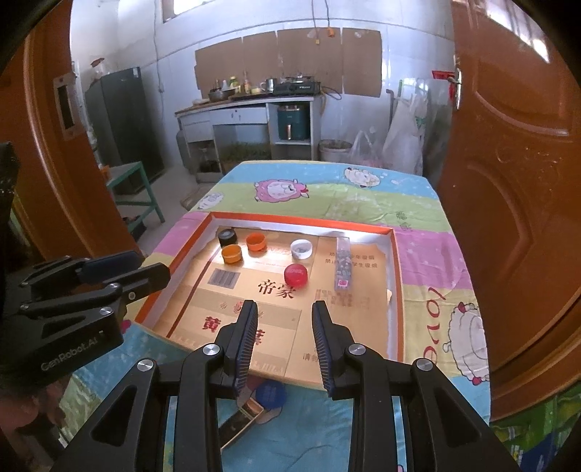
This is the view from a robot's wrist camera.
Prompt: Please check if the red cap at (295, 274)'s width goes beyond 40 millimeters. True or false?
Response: False

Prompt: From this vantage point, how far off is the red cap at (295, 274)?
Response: Approximately 10.9 inches

